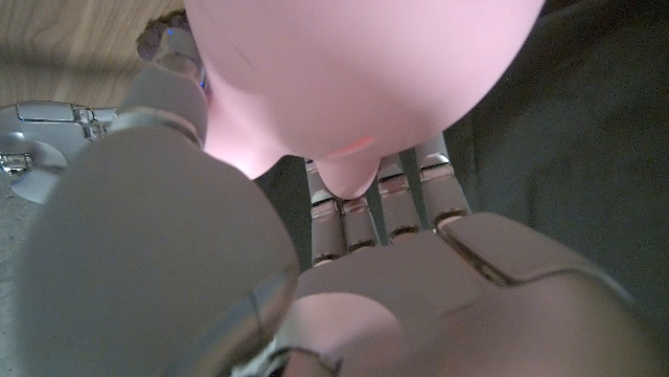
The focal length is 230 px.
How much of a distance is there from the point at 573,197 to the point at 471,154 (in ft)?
0.621

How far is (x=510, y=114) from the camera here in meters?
0.480

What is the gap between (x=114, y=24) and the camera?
0.303m

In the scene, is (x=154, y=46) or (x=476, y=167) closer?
(x=154, y=46)

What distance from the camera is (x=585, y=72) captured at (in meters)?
0.413

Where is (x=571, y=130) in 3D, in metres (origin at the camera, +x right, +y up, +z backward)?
(0.452, 0.110, -0.434)

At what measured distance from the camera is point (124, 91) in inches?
18.10

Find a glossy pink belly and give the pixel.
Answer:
(355, 72)

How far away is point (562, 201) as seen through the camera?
459mm

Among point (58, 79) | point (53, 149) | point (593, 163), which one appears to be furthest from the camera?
point (593, 163)

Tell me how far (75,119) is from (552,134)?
30.80 inches

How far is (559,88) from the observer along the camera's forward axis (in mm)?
434

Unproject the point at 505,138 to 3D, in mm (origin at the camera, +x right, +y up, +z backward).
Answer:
(372, 108, -491)

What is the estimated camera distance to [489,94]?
19.45 inches

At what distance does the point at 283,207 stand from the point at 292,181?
0.367 feet

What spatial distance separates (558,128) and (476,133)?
134mm

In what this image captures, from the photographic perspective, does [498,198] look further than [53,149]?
Yes

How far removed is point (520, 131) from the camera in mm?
476
